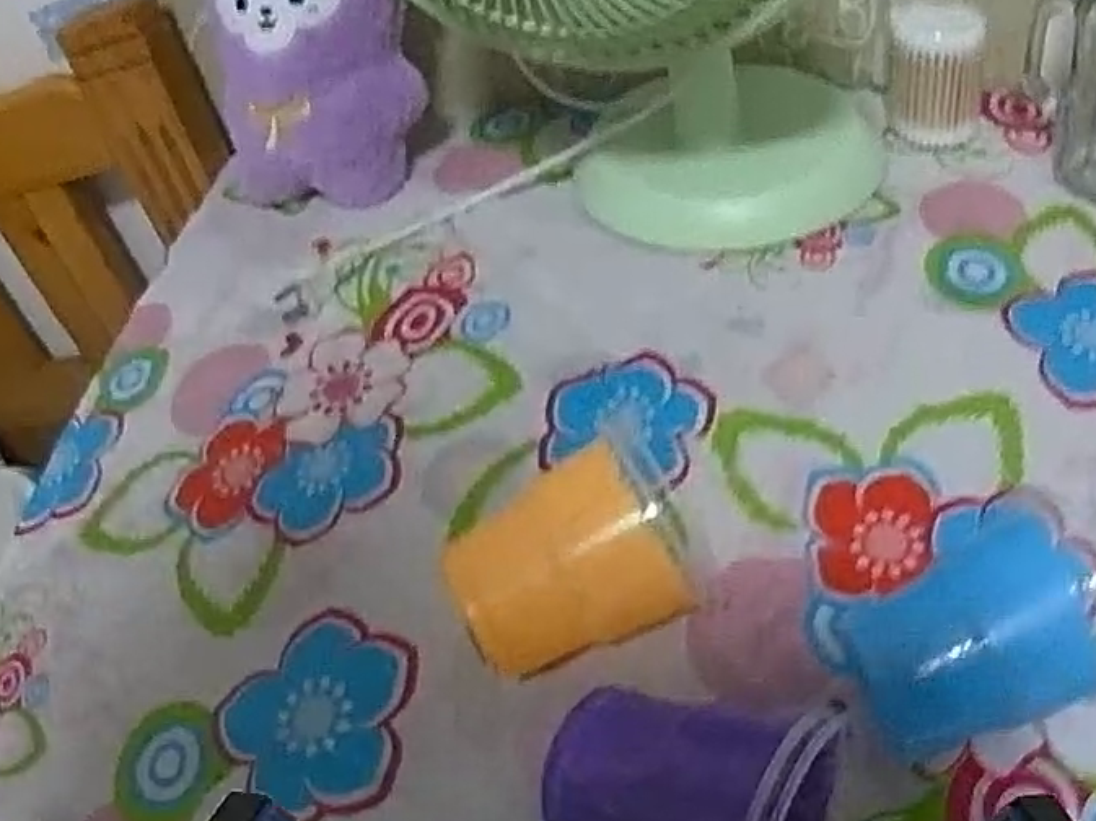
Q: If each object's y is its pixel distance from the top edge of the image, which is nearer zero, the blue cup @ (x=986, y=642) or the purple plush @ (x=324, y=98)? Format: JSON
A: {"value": "the purple plush"}
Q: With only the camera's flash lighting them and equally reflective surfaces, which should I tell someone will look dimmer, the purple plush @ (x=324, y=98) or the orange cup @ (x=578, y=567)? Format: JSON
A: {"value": "the purple plush"}
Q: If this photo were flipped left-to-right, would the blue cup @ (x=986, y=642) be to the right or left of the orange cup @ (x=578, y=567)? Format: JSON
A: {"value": "left"}
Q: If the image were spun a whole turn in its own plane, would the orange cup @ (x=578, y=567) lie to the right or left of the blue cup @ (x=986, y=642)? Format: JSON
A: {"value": "left"}
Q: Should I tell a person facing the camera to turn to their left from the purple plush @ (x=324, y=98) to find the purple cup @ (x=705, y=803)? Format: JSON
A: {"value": "yes"}
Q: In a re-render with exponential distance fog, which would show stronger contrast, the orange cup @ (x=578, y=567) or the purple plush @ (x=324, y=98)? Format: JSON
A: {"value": "the orange cup"}
